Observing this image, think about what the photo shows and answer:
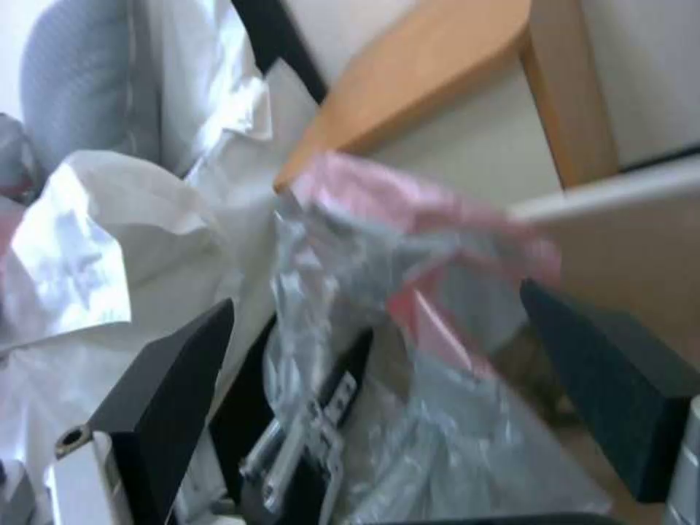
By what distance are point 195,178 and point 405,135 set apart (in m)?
0.343

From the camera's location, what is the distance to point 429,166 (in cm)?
42.8

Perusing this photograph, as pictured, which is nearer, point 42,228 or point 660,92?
point 42,228

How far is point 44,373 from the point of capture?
1.239 feet

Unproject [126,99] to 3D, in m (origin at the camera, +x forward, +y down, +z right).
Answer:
(0.576, -0.203, -0.368)

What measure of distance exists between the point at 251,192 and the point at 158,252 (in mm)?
220

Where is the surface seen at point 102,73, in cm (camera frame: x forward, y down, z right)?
(56.1, -23.0, -39.8)

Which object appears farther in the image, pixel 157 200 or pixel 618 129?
pixel 618 129

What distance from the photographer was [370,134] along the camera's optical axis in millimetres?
416

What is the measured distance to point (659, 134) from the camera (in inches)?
24.26

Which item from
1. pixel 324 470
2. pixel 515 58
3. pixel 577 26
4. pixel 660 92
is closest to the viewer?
pixel 324 470

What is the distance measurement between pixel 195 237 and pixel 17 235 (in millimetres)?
171

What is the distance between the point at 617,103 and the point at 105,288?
2.595 feet

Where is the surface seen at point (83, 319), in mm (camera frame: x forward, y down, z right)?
(373, 43, -284)

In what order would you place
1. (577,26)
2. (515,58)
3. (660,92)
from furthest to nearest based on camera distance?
(660,92)
(577,26)
(515,58)

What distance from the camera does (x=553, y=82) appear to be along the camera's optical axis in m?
0.357

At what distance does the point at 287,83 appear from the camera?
73.9cm

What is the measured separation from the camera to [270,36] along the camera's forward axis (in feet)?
2.441

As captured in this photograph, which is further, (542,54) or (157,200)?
(157,200)

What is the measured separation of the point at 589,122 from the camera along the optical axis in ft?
1.582

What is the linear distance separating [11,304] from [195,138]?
35.9 centimetres

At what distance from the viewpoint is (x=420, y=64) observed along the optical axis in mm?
425

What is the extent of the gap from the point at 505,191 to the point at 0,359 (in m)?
0.567
